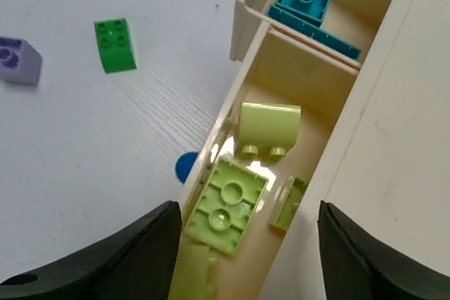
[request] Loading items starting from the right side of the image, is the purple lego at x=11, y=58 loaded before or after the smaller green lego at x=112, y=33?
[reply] after
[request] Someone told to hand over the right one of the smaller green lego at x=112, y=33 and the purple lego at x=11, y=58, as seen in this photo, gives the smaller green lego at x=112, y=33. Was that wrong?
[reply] no
